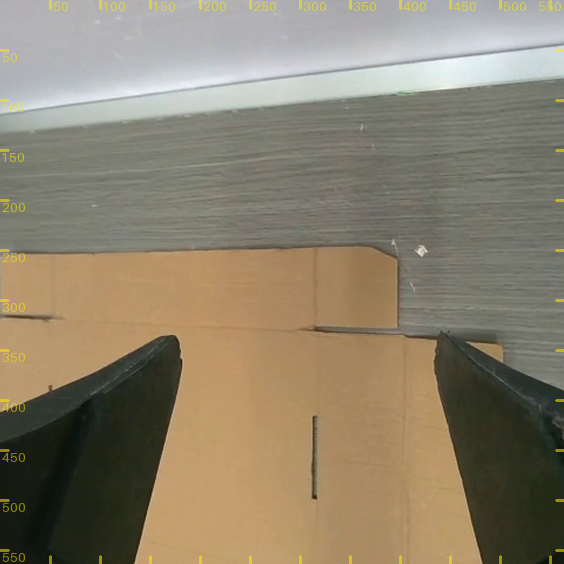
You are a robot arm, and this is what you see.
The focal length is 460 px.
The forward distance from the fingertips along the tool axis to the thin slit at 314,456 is 37 mm.
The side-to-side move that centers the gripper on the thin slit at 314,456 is 5 mm right.
